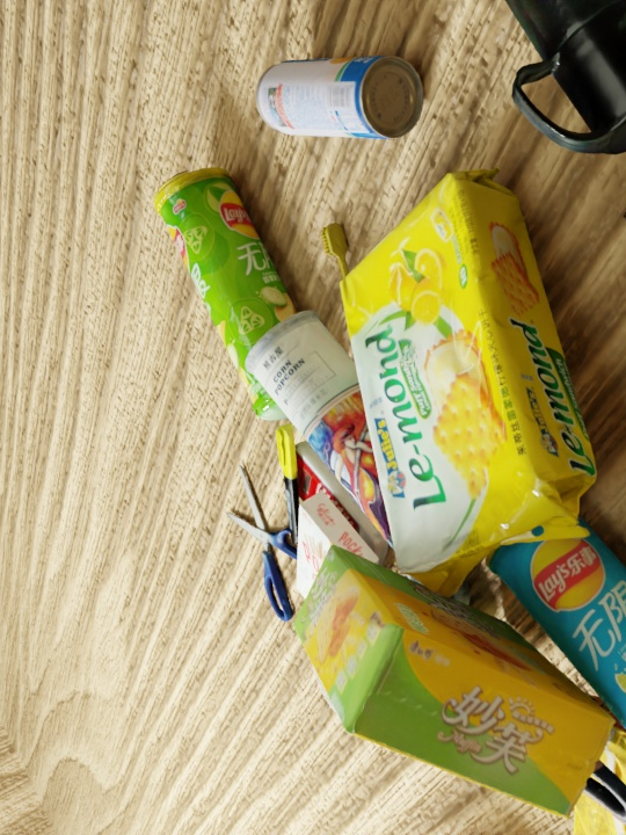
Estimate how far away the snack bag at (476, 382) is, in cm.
67.7
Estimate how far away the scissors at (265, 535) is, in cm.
109.0
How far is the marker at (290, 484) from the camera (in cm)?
97.2
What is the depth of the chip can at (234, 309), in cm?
91.1
